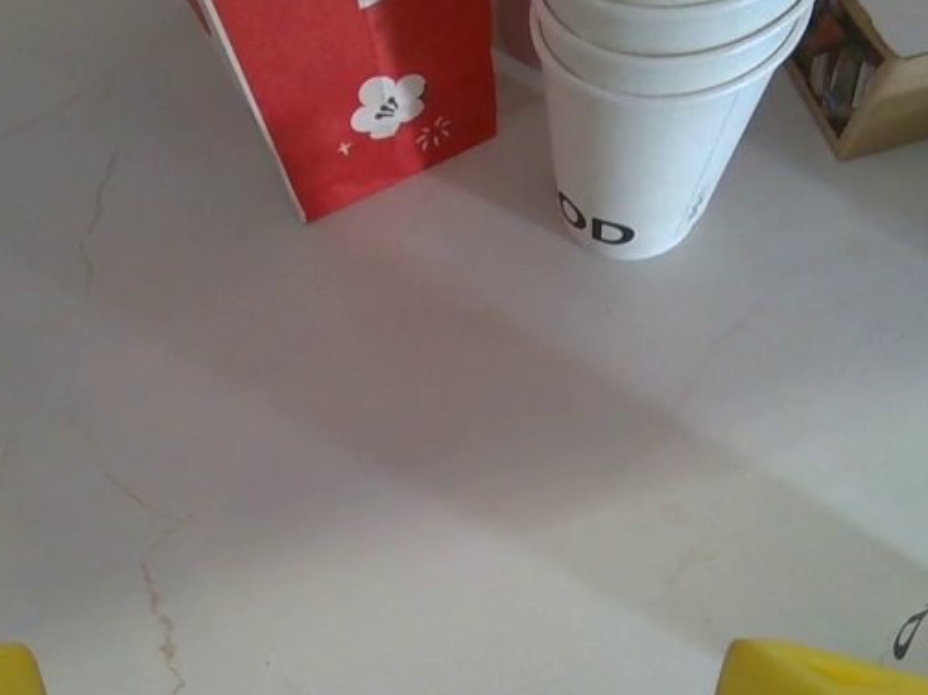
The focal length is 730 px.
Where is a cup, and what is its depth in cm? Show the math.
Location: (613, 24)
Edges: (550, 11), (786, 11)
Apparent size = 786 - 550 = 236 px
Real size ≈ 6.6 cm
Distance = focal length × real size / apparent size = 730 × 6.6 / 236 = 20.4 cm
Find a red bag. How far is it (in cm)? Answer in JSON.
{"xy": [362, 65], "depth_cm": 29.6}
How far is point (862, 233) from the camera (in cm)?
30.7
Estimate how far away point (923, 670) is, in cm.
24.5
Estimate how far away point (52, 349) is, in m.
0.38
